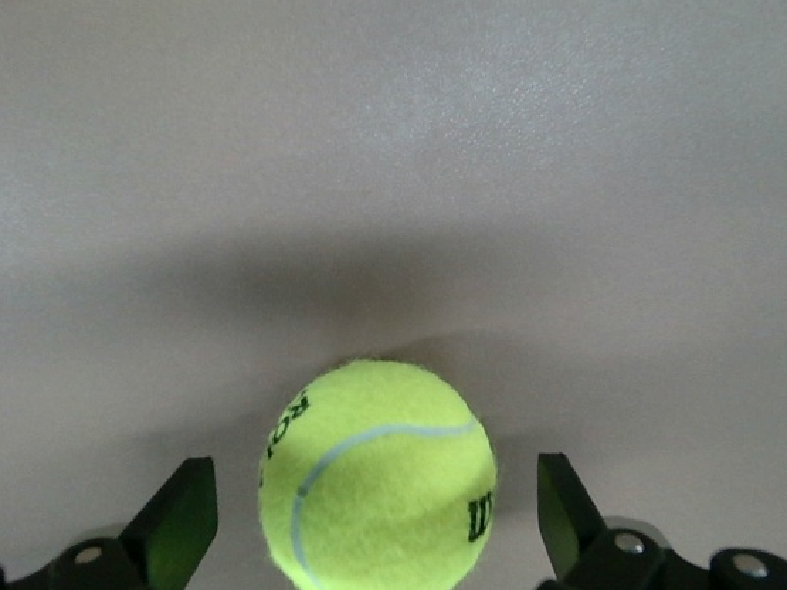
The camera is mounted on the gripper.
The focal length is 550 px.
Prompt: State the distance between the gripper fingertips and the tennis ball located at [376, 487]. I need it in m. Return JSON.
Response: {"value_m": 0.031}

